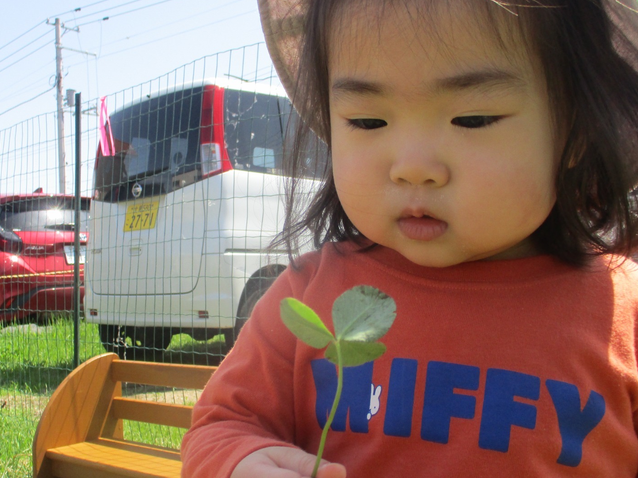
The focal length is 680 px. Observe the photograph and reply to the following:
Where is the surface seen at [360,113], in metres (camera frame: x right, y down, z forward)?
(0.05, -0.15, 0.83)

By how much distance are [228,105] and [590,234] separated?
2869mm

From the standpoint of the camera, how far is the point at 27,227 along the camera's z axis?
526 cm

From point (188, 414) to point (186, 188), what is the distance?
1631 mm

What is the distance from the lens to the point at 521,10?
0.85m

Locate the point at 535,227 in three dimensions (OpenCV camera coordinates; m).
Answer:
(0.28, -0.01, 0.89)

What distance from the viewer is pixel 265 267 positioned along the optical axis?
3.37 meters

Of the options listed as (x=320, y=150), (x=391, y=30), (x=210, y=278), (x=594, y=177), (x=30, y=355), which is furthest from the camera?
(x=30, y=355)

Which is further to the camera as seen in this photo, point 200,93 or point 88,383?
point 200,93

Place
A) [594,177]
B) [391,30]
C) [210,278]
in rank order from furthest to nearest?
[210,278] > [594,177] > [391,30]

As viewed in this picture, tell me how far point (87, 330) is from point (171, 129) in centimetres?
252

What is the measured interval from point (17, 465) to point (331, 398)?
6.76ft

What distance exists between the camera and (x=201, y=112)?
3.64m

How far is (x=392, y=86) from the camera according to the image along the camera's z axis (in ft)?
2.65

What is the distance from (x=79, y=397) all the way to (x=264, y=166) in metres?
1.61

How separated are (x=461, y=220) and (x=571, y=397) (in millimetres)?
254

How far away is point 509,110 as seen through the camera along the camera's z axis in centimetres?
81

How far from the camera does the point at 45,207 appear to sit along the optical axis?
17.3ft

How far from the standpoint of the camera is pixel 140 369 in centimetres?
240

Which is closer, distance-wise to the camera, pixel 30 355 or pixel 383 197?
pixel 383 197

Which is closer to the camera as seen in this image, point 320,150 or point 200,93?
point 320,150

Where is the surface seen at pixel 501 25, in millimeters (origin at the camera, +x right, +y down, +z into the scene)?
(219, -258, 831)

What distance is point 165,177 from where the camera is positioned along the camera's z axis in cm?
371
